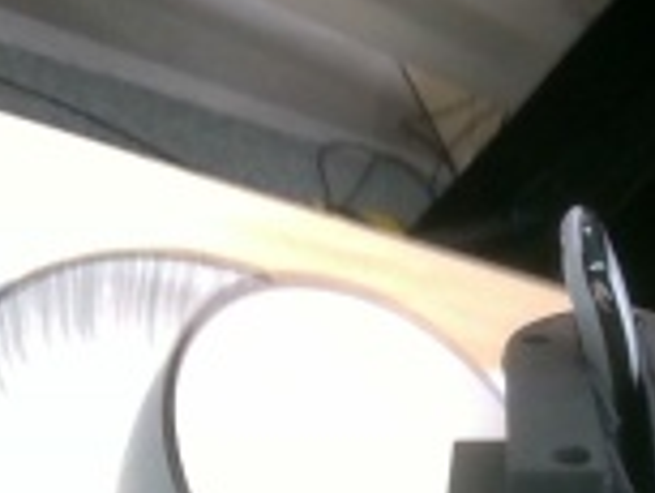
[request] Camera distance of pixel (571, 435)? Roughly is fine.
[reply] That's 79 mm.
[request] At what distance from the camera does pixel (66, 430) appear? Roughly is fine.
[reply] I'd say 259 mm.
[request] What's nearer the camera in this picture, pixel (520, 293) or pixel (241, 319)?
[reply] Pixel (241, 319), by the look of it.
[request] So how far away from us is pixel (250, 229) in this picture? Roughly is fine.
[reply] Maybe 418 mm.
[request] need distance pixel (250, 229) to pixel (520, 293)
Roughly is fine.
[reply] Around 179 mm.
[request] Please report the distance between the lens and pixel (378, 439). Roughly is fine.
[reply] 255 mm.
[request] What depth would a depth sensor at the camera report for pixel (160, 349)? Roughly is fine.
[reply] The camera is 293 mm from pixel (160, 349).
